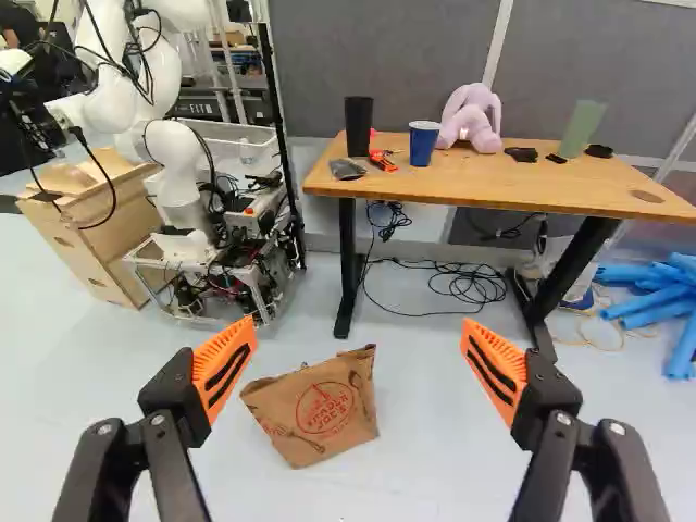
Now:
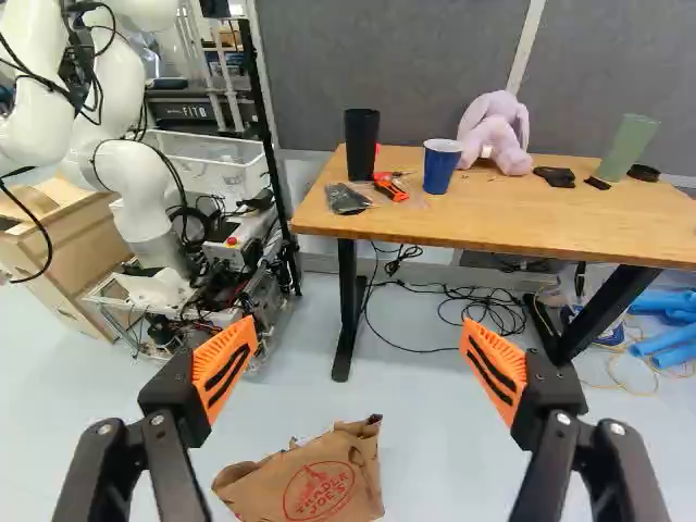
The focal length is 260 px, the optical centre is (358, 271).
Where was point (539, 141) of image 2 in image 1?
[512, 128]
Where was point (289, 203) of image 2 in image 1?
[295, 185]
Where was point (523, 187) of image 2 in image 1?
[494, 162]
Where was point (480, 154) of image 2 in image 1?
[458, 137]
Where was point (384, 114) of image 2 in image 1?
[377, 102]
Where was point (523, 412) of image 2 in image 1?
on the gripper
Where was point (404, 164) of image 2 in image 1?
[394, 146]
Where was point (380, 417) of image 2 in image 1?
[374, 345]
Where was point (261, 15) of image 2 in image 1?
[273, 19]
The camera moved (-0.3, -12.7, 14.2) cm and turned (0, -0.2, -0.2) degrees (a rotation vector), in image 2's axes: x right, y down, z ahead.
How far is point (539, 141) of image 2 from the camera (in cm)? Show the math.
Same point in image 1: (512, 128)
Lens distortion: small
Without the rotation = (512, 128) rotated by (0, 0.2, 0.2) degrees = (514, 128)
Disparity in x = 514 − 539 = -25 px
Pixels from centre = 514 − 358 = 156 px
Depth = (focal length × move right − pixels from centre × move ahead) / disparity = (260 × (-0.3) − 156 × 14.2) / (-25) = (-78 − 2215.2) / (-25) = -2293.2 / (-25) = 91.7 cm
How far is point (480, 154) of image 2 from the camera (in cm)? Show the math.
Same point in image 1: (458, 137)
Lens distortion: small
Without the rotation = (458, 137) rotated by (0, 0.2, 0.2) degrees = (460, 137)
Disparity in x = 460 − 480 = -20 px
Pixels from centre = 460 − 358 = 102 px
Depth = (focal length × move right − pixels from centre × move ahead) / disparity = (260 × (-0.3) − 102 × 14.2) / (-20) = (-78 − 1448.4) / (-20) = -1526.4 / (-20) = 76.3 cm
